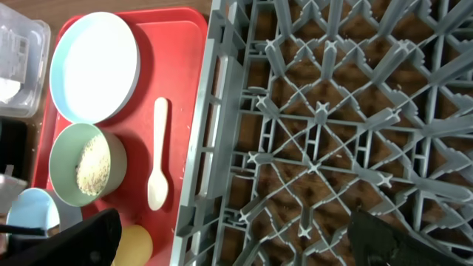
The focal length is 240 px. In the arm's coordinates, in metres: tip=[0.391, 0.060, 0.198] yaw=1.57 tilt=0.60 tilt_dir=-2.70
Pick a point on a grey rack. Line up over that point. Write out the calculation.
Grey rack: pixel (333, 111)
Spot straight below the gripper: (282, 179)
Error right in the picture ≈ 0.059 m
Error up in the picture ≈ 0.078 m
Picture right, in the arm's axes = (cos(yaw), sin(yaw)) = (cos(1.57), sin(1.57)) = (0.001, 1.000)
Picture up, in the arm's axes = (-sin(yaw), cos(yaw)) = (-1.000, 0.001)
Move = error right · picture right + error up · picture up = 0.059 · (0.001, 1.000) + 0.078 · (-1.000, 0.001) = (-0.078, 0.059) m
New position = tip + move = (0.391, 0.060) + (-0.078, 0.059) = (0.313, 0.119) m
Length of the move = √((-0.078)² + 0.059²) = 0.098 m
Lined up to begin with (within 0.02 m)? 0.098 ≥ 0.02, so no
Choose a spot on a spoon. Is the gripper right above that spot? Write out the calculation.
Spoon: pixel (157, 162)
Spot straight below the gripper: (282, 179)
Error right in the picture ≈ -0.175 m
Error up in the picture ≈ 0.018 m
Picture right, in the arm's axes = (cos(yaw), sin(yaw)) = (cos(1.57), sin(1.57)) = (0.001, 1.000)
Picture up, in the arm's axes = (-sin(yaw), cos(yaw)) = (-1.000, 0.001)
Move = error right · picture right + error up · picture up = -0.175 · (0.001, 1.000) + 0.018 · (-1.000, 0.001) = (-0.018, -0.175) m
New position = tip + move = (0.391, 0.060) + (-0.018, -0.175) = (0.373, -0.115) m
Length of the move = √((-0.018)² + (-0.175)²) = 0.176 m
Lined up (within 0.02 m)? 0.176 ≥ 0.02, so no
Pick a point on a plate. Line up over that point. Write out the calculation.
Plate: pixel (94, 66)
Spot straight below the gripper: (282, 179)
Error right in the picture ≈ -0.310 m
Error up in the picture ≈ 0.179 m
Picture right, in the arm's axes = (cos(yaw), sin(yaw)) = (cos(1.57), sin(1.57)) = (0.001, 1.000)
Picture up, in the arm's axes = (-sin(yaw), cos(yaw)) = (-1.000, 0.001)
Move = error right · picture right + error up · picture up = -0.310 · (0.001, 1.000) + 0.179 · (-1.000, 0.001) = (-0.179, -0.310) m
New position = tip + move = (0.391, 0.060) + (-0.179, -0.310) = (0.212, -0.250) m
Length of the move = √((-0.179)² + (-0.310)²) = 0.358 m
Lined up to begin with (within 0.02 m)? 0.358 ≥ 0.02, so no
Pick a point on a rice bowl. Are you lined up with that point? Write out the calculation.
Rice bowl: pixel (80, 166)
Spot straight below the gripper: (282, 179)
Error right in the picture ≈ -0.317 m
Error up in the picture ≈ 0.011 m
Picture right, in the arm's axes = (cos(yaw), sin(yaw)) = (cos(1.57), sin(1.57)) = (0.001, 1.000)
Picture up, in the arm's axes = (-sin(yaw), cos(yaw)) = (-1.000, 0.001)
Move = error right · picture right + error up · picture up = -0.317 · (0.001, 1.000) + 0.011 · (-1.000, 0.001) = (-0.011, -0.317) m
New position = tip + move = (0.391, 0.060) + (-0.011, -0.317) = (0.380, -0.257) m
Length of the move = √((-0.011)² + (-0.317)²) = 0.317 m
Lined up (within 0.02 m)? 0.317 ≥ 0.02, so no
